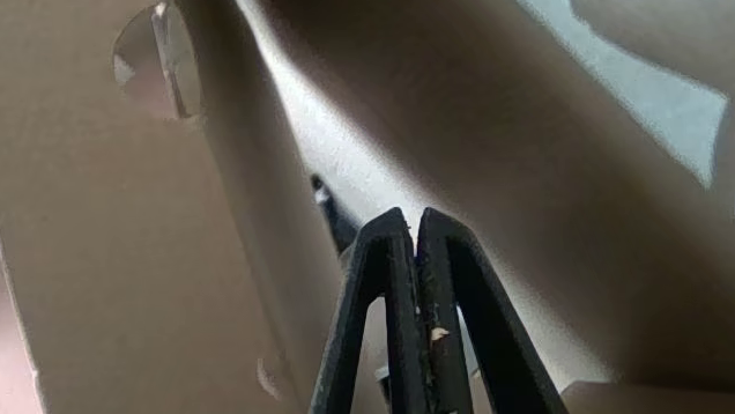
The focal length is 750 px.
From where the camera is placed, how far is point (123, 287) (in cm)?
12.6

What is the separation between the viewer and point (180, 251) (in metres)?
0.127

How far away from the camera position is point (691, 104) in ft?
0.494

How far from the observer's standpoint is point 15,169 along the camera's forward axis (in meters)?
0.133

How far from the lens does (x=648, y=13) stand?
0.468 feet

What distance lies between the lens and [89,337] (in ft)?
0.406

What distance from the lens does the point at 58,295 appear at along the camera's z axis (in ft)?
0.414
